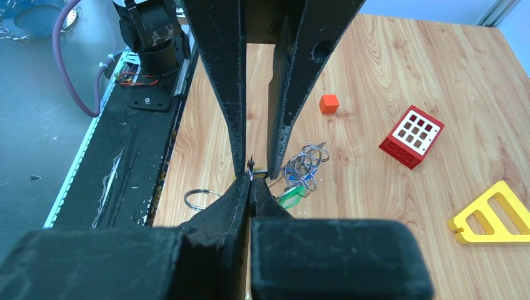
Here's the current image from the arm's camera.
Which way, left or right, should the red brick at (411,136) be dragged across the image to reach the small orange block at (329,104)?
Left.
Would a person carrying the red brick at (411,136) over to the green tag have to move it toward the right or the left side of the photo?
Left.
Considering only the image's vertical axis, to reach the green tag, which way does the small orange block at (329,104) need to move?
Down.
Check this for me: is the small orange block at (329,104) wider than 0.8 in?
Yes.
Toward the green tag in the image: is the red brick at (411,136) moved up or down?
Down.
